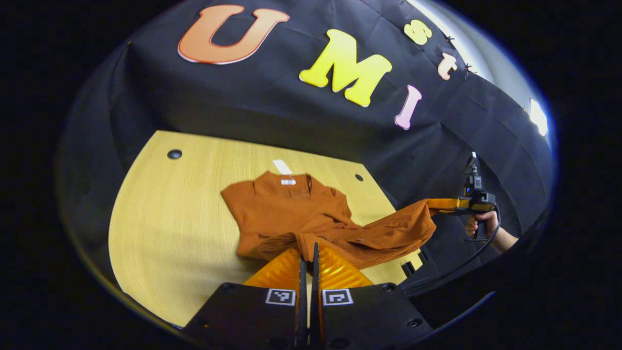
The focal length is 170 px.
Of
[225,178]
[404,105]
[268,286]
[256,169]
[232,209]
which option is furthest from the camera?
[404,105]

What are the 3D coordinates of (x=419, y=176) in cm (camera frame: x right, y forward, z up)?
(84.5, 110.0, -0.9)

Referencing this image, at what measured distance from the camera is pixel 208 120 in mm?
489

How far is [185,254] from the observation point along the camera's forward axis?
24.9cm

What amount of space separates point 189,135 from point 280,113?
15.52 inches

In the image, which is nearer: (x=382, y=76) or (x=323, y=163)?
(x=382, y=76)

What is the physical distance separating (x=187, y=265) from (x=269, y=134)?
0.582 metres

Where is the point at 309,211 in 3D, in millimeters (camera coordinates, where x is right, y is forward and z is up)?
(-6, 520, -131)

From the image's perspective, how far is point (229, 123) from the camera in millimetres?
535

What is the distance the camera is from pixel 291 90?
20.23 inches

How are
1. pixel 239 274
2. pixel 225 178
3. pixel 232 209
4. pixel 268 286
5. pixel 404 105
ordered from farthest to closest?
1. pixel 404 105
2. pixel 225 178
3. pixel 232 209
4. pixel 239 274
5. pixel 268 286

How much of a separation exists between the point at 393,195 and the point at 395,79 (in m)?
1.034

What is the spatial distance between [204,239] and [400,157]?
1214mm

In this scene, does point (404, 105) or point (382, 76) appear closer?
point (382, 76)

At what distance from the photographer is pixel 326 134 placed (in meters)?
0.724

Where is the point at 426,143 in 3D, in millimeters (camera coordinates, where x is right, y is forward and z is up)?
(881, 1026, 276)

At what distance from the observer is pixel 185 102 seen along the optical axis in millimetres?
390

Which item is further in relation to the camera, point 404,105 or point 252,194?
point 404,105

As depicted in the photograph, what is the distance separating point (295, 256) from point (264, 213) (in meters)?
0.343

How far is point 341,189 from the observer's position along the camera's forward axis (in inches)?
29.85

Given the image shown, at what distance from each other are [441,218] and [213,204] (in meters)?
1.674

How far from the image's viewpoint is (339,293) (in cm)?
6.4

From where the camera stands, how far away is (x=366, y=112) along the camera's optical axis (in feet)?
2.254
